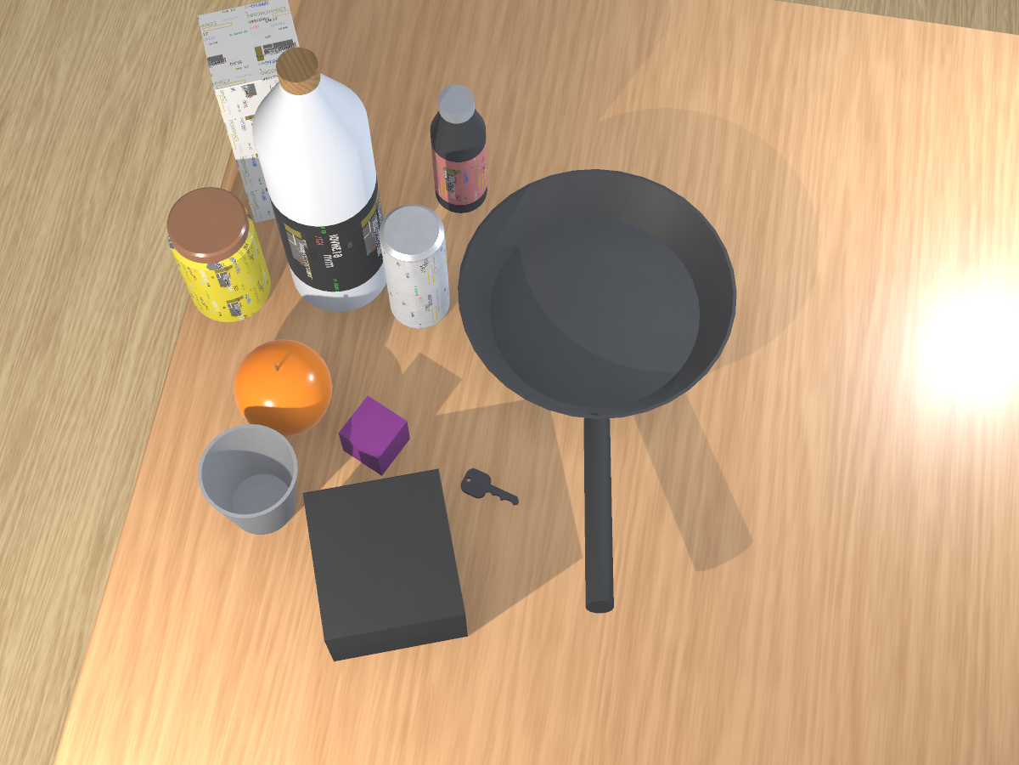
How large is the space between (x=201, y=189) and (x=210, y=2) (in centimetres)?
106.4

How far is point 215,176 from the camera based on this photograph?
2118 mm

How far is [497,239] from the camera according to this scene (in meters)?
1.357

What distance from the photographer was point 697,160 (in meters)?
1.418

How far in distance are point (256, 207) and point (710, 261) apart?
40.7 centimetres

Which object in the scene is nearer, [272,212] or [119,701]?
[119,701]

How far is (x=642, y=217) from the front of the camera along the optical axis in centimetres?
137.8

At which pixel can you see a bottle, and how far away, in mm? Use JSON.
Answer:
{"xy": [322, 184], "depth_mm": 1156}

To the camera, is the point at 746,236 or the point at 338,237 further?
the point at 746,236

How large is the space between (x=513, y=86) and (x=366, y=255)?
270 millimetres

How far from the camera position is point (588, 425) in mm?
1267

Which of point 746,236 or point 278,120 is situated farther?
point 746,236

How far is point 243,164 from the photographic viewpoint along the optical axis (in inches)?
51.20

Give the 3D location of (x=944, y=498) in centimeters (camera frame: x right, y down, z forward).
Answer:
(36.7, 9.8, 128.8)

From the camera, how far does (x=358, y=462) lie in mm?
1300

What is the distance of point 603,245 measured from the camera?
4.522 ft

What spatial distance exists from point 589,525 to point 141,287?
1032 mm

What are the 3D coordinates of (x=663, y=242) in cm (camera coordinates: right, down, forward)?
(13.9, -12.6, 137.9)
